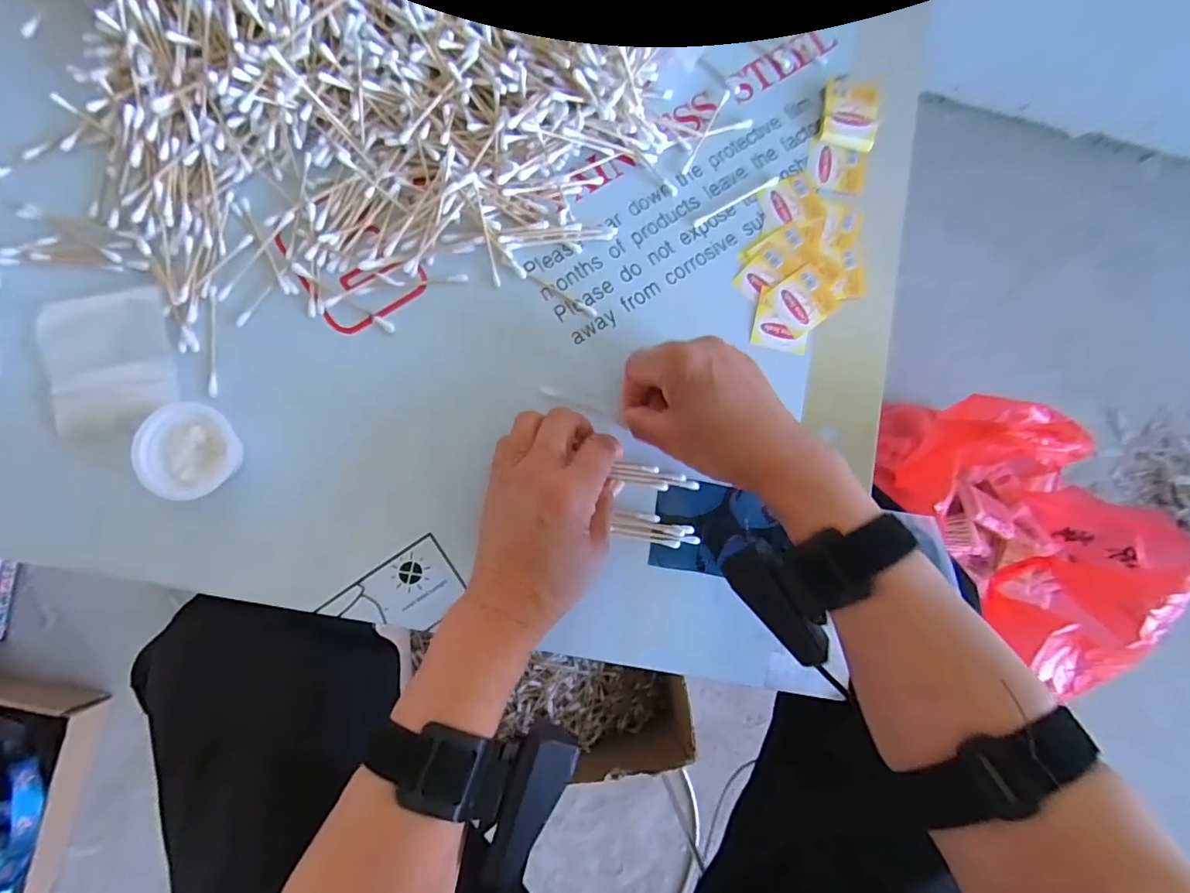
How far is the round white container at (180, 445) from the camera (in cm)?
32.7
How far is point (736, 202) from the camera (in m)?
0.390
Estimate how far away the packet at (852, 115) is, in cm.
40.6
